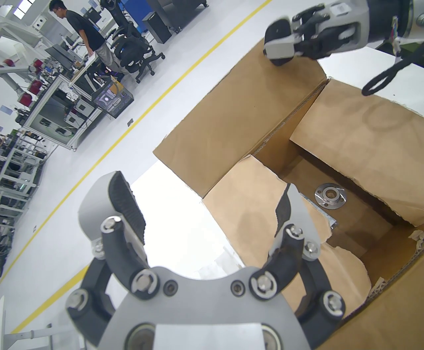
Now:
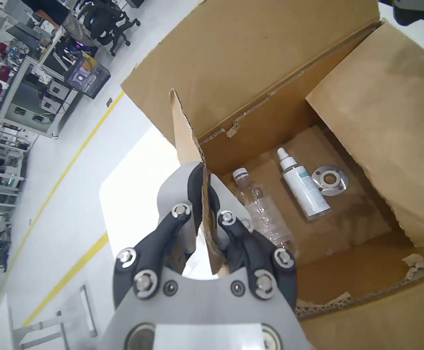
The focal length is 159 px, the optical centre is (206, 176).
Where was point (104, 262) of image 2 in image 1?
hidden
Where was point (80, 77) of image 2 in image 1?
[106, 98]
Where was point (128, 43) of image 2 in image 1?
[152, 73]
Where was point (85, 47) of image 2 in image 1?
[113, 73]
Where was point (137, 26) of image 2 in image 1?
[162, 59]
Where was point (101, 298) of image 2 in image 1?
hidden
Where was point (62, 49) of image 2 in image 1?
[93, 72]
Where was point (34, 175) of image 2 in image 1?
[47, 183]
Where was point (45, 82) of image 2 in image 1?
[73, 99]
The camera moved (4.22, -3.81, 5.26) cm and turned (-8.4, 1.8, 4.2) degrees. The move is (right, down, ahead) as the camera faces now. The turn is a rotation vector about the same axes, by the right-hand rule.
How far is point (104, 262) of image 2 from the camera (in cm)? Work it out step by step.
Match in image 1: hidden, so can't triangulate
Depth ≈ 146.9 cm
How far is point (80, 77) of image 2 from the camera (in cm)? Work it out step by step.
Match in image 1: (106, 98)
Lens distortion: too large to triangulate
Depth ≈ 206.7 cm
